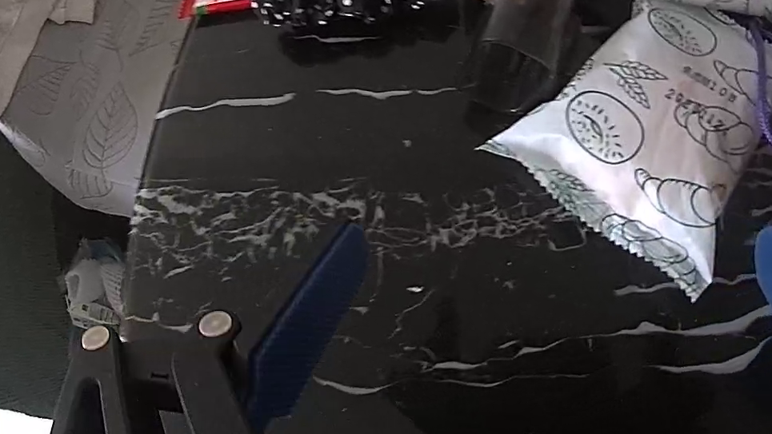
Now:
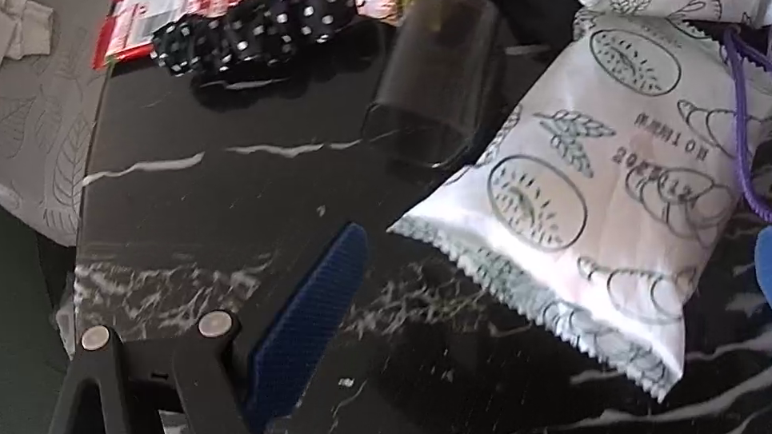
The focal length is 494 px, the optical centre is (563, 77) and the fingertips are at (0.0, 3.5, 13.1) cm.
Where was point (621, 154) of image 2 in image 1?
[671, 93]
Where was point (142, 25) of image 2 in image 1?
out of view
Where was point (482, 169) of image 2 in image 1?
[561, 101]
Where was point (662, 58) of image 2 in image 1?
[703, 31]
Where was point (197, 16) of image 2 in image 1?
out of view
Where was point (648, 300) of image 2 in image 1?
[688, 206]
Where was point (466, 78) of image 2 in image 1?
[553, 34]
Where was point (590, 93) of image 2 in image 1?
[648, 50]
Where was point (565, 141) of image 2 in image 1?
[629, 81]
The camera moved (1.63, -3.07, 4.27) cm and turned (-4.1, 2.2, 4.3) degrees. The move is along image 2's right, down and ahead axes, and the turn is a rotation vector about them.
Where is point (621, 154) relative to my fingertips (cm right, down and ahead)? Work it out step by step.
In image 1: (671, 93)
Lens distortion: small
Without the rotation = (671, 93) rotated by (4.1, -2.2, -4.3) degrees = (651, 50)
Disparity in y = 50 − 154 = -104 px
Pixels from centre = 50 − 77 = -27 px
Depth = (focal length × move down − pixels from centre × move ahead) / disparity = (494 × (-3.07) − (-27) × 4.27) / (-104) = (-1516.58 − (-115.29)) / (-104) = -1401.29 / (-104) = 13.5 cm
Right of the camera = (x − centre x) × depth / focal length = (621 − 563) × 13.5 / 494 = 1.6 cm
Down from the camera = (y − centre y) × depth / focal length = (154 − 77) × 13.5 / 494 = 2.1 cm
Offset = (right, down, depth) − fingertips = (1.6, 2.1, 13.5) − (0.0, 3.5, 13.1) = (1.6, -1.4, 0.4) cm
Would closing now pinch that exact spot? maybe
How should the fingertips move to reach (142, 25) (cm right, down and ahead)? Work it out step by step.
In image 1: out of view, so can't triangulate
Depth ≈ 19.8 cm
Right of the camera ≈ -23.4 cm
Down from the camera ≈ -2.9 cm
Offset = (right, down, depth) − fingertips = (-23.4, -2.9, 19.8) − (0.0, 3.5, 13.1) = (-23.4, -6.4, 6.7) cm
Would closing now pinch that exact spot? no
